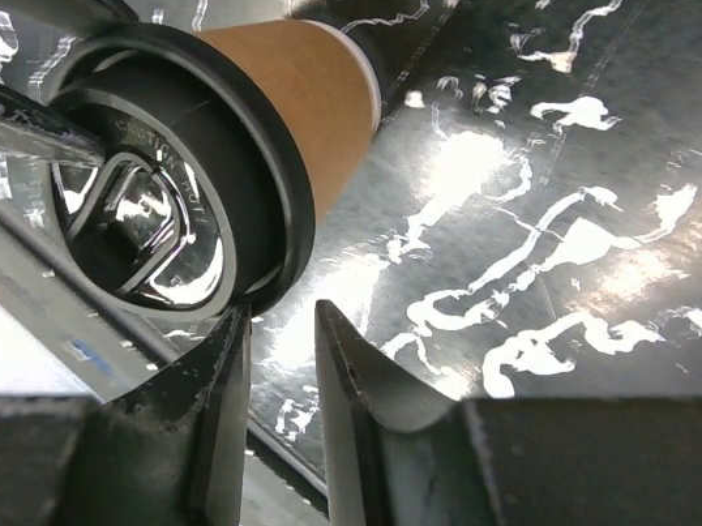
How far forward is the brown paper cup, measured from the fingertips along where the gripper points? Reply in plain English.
Roughly 0.053 m ahead of the tips.

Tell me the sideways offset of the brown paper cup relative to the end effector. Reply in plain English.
0.010 m right, approximately.

